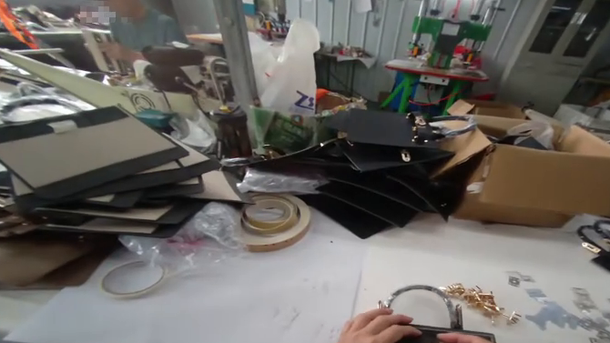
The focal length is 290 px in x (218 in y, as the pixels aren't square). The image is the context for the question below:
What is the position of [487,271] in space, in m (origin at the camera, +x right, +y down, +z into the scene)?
(0.370, 0.258, 0.482)

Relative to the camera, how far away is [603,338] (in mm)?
319

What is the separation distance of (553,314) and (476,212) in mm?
318

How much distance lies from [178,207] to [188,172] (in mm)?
90

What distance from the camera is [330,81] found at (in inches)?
197.75

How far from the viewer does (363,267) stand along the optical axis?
49.9 cm

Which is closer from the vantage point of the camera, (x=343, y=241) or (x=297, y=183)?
(x=343, y=241)

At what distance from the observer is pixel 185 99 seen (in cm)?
109.8

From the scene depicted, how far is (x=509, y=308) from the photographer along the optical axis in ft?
1.262

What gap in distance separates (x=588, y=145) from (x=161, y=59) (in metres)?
1.248

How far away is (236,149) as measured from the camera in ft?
3.041

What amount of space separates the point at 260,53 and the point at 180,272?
78.6 centimetres

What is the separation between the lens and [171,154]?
616mm

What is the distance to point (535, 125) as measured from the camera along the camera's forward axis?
77.9cm

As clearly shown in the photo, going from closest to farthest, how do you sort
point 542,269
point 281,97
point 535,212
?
point 542,269, point 535,212, point 281,97

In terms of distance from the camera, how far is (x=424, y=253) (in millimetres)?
538

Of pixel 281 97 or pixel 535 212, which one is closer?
pixel 535 212

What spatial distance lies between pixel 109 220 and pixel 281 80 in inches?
26.23

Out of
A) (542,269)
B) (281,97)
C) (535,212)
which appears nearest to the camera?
(542,269)

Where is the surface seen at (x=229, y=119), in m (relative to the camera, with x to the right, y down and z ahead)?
(-0.177, -0.157, 0.852)

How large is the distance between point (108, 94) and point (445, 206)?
114.3 cm

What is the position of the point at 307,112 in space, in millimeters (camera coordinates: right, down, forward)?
(21, -223, 989)
